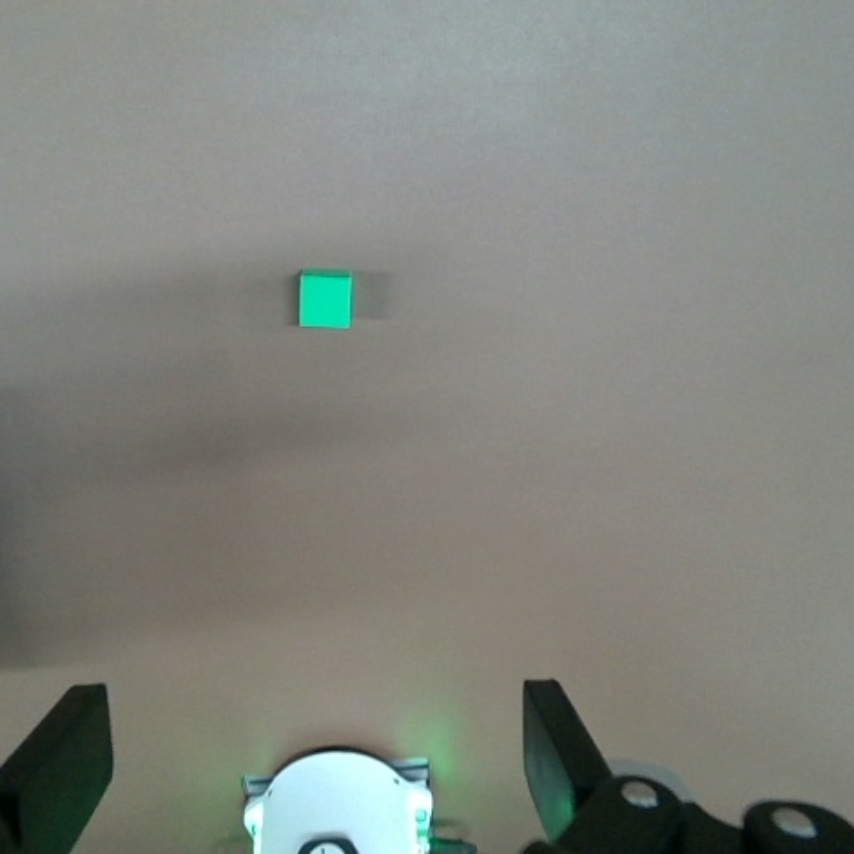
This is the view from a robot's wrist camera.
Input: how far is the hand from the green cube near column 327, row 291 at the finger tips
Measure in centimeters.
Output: Around 35.9 cm.
